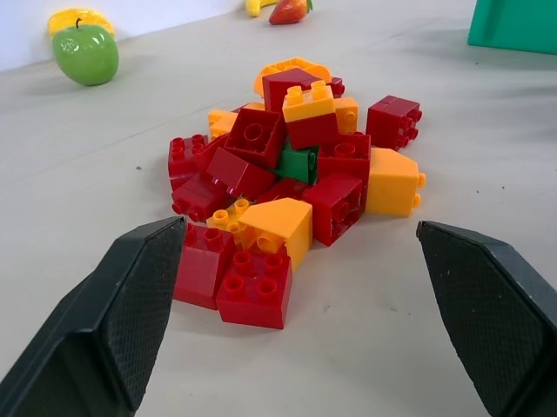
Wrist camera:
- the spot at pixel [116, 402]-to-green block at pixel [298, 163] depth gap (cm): 14
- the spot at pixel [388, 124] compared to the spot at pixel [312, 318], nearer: spot at pixel [312, 318]
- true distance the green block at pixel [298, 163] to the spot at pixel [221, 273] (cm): 8
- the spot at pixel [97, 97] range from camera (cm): 41
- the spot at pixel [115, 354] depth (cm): 6
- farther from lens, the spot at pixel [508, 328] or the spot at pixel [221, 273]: spot at pixel [221, 273]
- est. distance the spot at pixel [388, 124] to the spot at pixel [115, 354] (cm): 23
